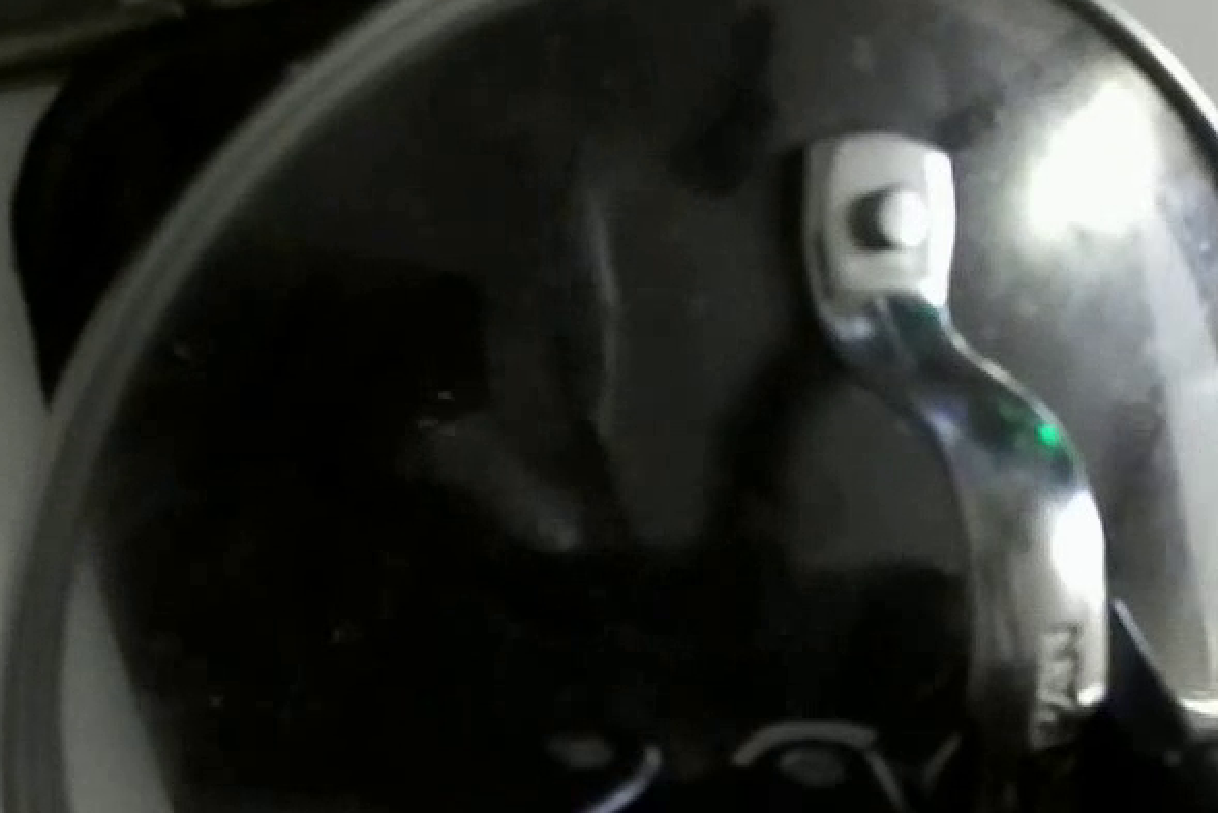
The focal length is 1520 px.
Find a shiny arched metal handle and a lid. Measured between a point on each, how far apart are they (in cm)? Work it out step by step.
Shiny arched metal handle: pixel (877, 222), depth ≈ 15.7 cm
Lid: pixel (511, 487), depth ≈ 16.4 cm
Difference across the image ≈ 4.7 cm
Depth difference = 16.4 - 15.7 = 0.7 cm
Straight-line distance = √(difference across the image² + depth difference²) = √(4.7² + 0.7²) = 4.8 cm
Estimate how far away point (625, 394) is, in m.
0.164
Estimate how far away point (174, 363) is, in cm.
15.6
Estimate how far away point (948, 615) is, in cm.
16.1
